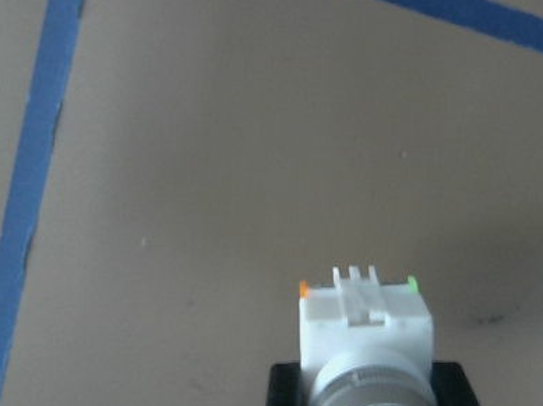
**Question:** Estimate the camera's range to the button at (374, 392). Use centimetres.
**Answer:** 13.5 centimetres.

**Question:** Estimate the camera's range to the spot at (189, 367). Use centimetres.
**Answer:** 21.6 centimetres.

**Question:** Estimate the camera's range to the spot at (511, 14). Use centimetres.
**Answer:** 18.3 centimetres.

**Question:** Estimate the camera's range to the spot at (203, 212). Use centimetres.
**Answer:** 20.1 centimetres.

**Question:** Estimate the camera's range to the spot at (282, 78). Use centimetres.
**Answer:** 18.9 centimetres.

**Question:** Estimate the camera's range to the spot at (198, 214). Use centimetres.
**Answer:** 20.1 centimetres.

